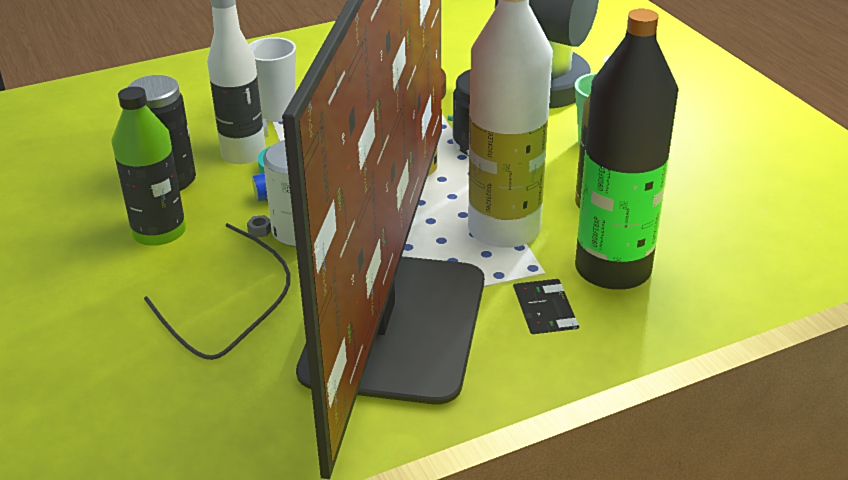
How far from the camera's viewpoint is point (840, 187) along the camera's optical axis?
4.415 feet

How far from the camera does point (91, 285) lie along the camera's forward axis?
120.8cm

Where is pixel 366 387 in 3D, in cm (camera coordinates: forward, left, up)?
(105.5, 5.7, -14.6)

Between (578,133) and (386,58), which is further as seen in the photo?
(578,133)

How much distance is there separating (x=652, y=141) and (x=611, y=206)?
0.087 meters

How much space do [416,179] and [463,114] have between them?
24.1cm

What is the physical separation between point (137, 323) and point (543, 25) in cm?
67.5

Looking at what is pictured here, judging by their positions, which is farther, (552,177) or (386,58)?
(552,177)

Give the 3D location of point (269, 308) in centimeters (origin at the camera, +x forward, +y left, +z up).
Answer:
(116.5, 16.9, -7.5)

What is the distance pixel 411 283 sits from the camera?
3.885 feet

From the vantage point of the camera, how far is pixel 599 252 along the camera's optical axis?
3.833ft

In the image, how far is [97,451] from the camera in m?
1.009

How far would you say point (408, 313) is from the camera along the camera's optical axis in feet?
3.752

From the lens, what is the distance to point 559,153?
1.418m

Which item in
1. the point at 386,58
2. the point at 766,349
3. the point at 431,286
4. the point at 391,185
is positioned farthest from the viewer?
the point at 431,286

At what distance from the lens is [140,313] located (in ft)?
3.833

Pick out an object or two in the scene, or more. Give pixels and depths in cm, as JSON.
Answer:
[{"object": "bottle", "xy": [147, 172], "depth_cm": 120.6}]

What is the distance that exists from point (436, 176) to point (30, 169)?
1.755 ft
